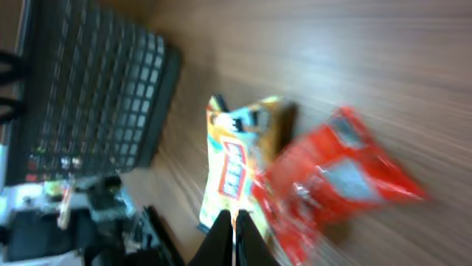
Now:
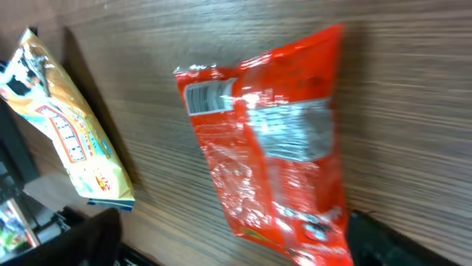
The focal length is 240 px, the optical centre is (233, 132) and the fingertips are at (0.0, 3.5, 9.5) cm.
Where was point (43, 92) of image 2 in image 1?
[252, 139]
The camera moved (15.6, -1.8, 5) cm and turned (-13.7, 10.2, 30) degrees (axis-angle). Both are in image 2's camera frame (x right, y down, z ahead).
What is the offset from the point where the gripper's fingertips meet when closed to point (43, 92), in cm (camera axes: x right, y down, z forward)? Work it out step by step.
Same point in image 1: (252, 139)
Lens distortion: small
Without the rotation = (252, 139) rotated by (13.7, -10.2, -30) degrees = (197, 84)
Disparity in x = 197 - 43 = 154 px
Pixels from centre = 197 - 233 = -36 px
Depth = (focal length · move right - pixels from centre · move ahead) / disparity = (240 · 15.6 - (-36) · 5) / 154 = (3744 - (-180)) / 154 = 3924 / 154 = 25.5 cm
Right of the camera ≈ -20.5 cm
Down from the camera ≈ -4.3 cm
Offset = (right, down, depth) - fingertips = (-20.5, -4.3, 25.5) - (0.0, 3.5, 9.5) = (-20.5, -7.8, 16.0) cm
If I closed now, would that point be between the fingertips? no
